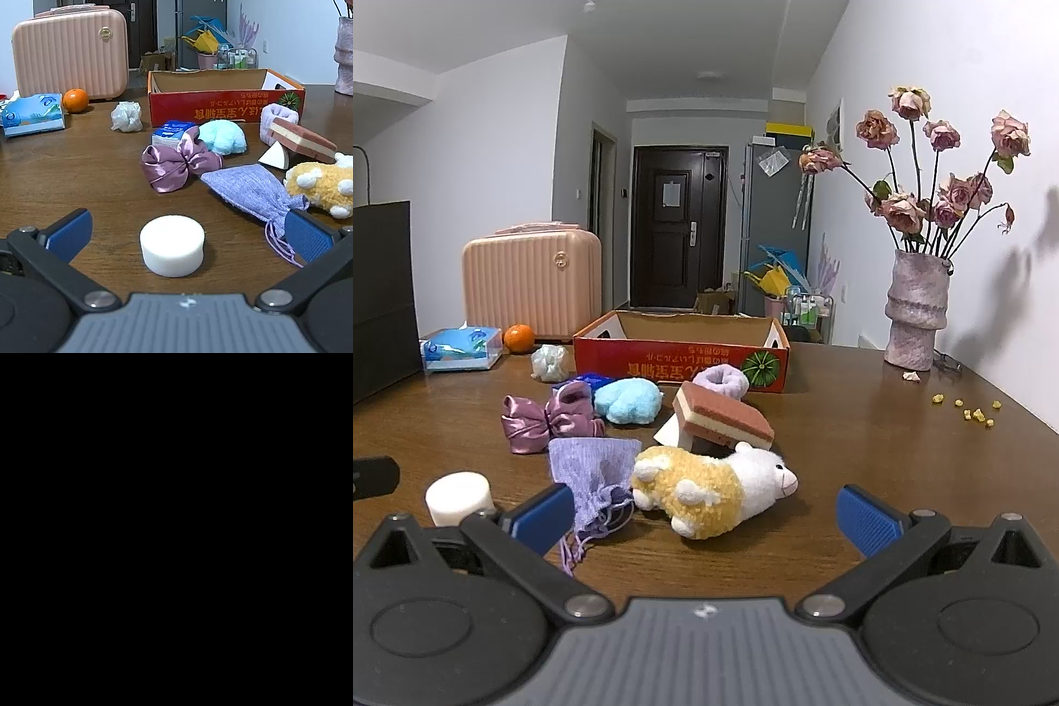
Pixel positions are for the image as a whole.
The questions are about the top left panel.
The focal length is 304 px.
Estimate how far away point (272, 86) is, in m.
0.769
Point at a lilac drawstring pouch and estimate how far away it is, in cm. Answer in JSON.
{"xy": [245, 189], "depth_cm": 33.3}
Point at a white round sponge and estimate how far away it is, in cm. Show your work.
Location: (171, 245)
Edge pixels: (140, 246), (203, 246)
Size in the image = 203 − 140 = 63 px
Real size ≈ 5.7 cm
Depth = focal length × real size / size in the image = 304 × 5.7 / 63 = 27.5 cm
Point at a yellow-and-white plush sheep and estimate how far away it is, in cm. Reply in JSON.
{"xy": [330, 183], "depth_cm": 31.8}
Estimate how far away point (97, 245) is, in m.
0.298
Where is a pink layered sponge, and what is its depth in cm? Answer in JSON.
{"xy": [302, 140], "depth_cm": 40.1}
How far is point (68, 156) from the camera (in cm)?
48.3
